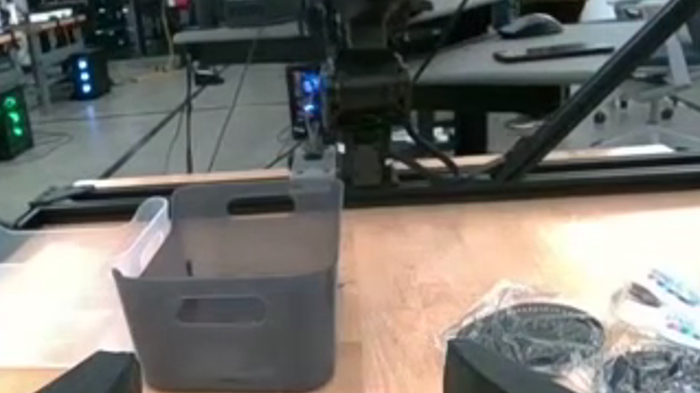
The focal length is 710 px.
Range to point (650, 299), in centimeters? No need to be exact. Around 52 cm.
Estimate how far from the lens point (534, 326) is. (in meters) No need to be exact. Depth: 0.49 m.
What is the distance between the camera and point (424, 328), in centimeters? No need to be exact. 52 cm.
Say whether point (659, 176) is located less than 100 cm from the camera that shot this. yes
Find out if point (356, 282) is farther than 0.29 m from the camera yes
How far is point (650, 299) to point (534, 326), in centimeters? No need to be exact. Approximately 9 cm.
